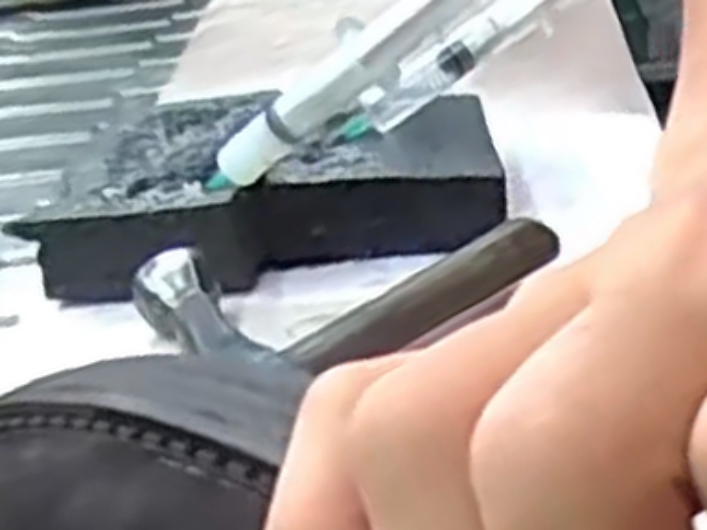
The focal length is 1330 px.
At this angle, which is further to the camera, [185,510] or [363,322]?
[363,322]

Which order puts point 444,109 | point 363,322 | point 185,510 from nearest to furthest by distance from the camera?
point 185,510
point 363,322
point 444,109

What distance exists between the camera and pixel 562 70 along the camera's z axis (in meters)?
0.646

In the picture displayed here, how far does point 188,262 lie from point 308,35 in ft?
1.112

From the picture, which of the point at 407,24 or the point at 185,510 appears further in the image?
the point at 407,24

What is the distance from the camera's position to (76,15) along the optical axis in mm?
1142

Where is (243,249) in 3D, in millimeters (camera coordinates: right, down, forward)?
(-38, -6, 487)

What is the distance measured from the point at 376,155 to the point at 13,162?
0.390 m

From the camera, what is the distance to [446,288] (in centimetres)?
42.7

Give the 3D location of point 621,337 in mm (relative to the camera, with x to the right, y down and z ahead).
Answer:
(29, 8, 144)

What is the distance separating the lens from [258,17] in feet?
2.686

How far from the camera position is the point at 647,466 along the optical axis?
0.137 metres

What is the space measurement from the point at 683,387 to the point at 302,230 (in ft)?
1.153

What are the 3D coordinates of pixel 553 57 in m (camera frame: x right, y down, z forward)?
(0.099, -0.103, 0.652)

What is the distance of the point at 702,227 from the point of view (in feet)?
0.555

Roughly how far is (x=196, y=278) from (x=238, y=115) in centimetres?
13.6

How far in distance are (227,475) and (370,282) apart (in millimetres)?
272

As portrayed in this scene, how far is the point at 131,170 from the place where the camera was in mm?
534

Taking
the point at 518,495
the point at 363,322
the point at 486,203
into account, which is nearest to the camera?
the point at 518,495

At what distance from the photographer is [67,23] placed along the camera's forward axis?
1.122m

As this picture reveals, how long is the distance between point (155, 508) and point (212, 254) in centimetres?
27.4

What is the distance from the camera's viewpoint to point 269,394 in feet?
0.732
